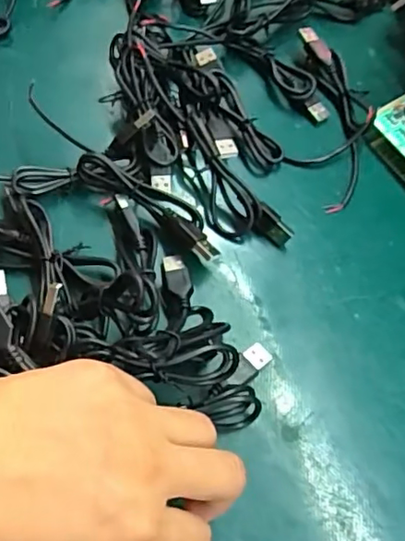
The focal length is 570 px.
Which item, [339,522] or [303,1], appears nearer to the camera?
[339,522]

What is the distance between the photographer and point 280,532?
279 millimetres

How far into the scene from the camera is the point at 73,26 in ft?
1.341

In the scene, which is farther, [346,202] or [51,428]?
[346,202]

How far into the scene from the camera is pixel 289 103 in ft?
1.300

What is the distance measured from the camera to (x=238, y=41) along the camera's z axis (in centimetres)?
40.9

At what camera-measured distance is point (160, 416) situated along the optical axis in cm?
22.3

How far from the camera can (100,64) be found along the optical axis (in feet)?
1.286

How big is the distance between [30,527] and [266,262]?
0.660ft

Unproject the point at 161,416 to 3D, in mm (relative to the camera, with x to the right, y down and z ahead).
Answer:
(-17, 57, 224)

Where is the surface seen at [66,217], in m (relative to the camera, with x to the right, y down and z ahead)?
(-0.085, -0.033, 0.345)

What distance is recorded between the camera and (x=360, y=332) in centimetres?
32.9

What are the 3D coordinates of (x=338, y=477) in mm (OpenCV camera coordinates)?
(66, 103, 294)

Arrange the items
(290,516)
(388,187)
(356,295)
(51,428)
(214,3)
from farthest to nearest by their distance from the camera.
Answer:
(214,3)
(388,187)
(356,295)
(290,516)
(51,428)

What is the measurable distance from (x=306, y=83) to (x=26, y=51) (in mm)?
198

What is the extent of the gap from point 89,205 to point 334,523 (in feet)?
0.718

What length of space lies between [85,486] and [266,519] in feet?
0.399

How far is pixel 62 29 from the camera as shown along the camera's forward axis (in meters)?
0.406

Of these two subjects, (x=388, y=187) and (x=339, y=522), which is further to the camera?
(x=388, y=187)

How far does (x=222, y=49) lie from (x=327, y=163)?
0.115 metres

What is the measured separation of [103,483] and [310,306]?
0.176 meters

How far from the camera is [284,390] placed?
0.307m

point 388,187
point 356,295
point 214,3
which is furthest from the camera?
point 214,3
